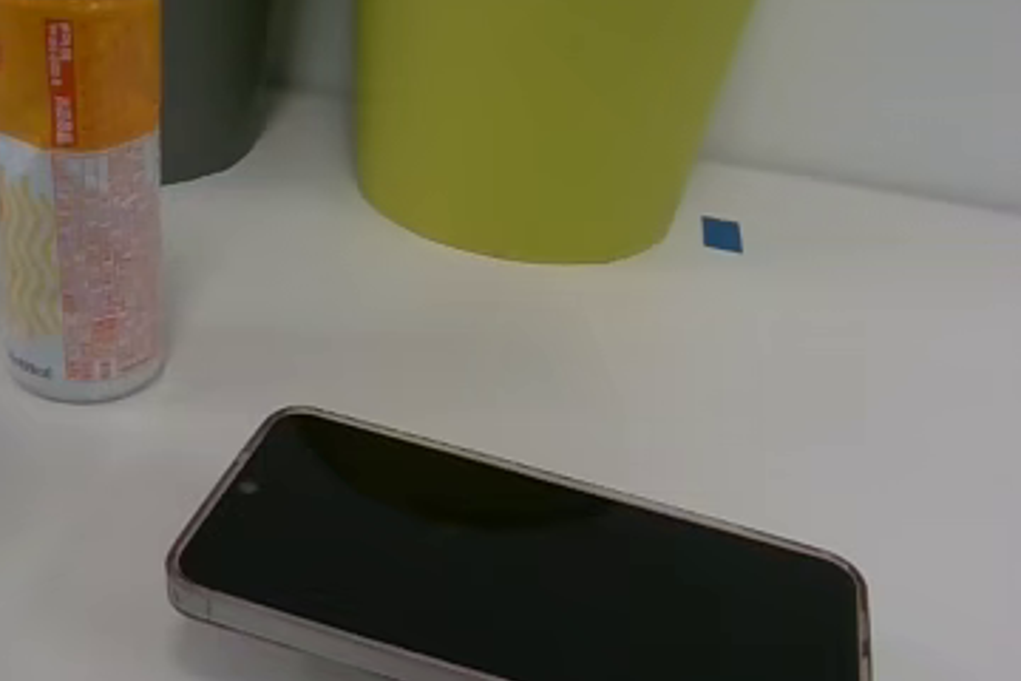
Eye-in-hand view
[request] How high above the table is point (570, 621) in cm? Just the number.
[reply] 3.9
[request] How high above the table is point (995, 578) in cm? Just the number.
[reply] 0.0
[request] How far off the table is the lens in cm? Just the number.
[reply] 21.5
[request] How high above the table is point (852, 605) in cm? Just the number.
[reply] 4.0
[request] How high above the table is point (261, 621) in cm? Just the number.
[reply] 3.5
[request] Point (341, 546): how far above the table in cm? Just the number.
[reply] 3.8
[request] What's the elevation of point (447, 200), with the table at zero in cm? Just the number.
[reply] 2.0
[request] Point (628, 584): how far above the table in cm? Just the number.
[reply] 3.8
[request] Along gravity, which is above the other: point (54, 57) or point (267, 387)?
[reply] point (54, 57)
